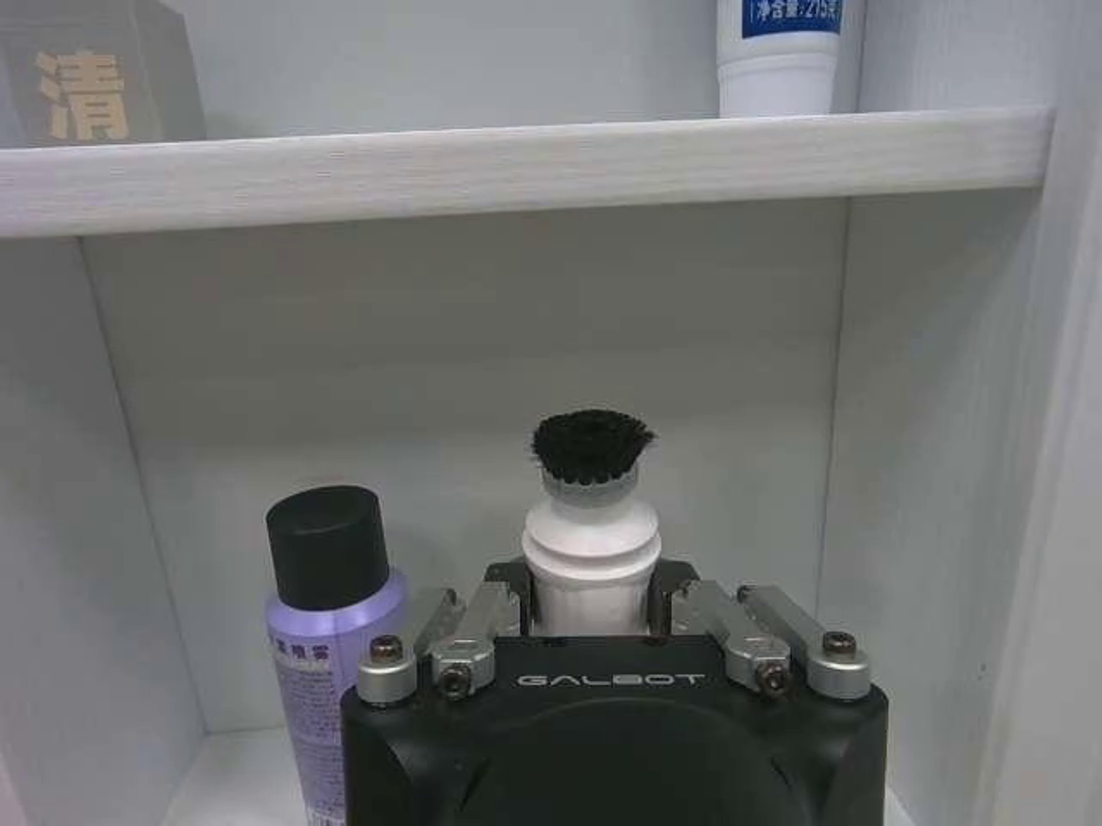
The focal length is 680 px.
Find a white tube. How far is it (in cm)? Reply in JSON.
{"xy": [784, 52], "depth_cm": 18.6}
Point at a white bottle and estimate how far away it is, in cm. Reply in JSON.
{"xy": [593, 541], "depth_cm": 19.2}
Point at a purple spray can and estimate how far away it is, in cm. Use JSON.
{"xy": [331, 646], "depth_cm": 20.0}
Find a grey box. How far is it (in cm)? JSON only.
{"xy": [95, 74], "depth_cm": 16.3}
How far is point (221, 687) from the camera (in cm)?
27.7
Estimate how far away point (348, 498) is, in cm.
21.6
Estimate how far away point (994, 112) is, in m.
0.149
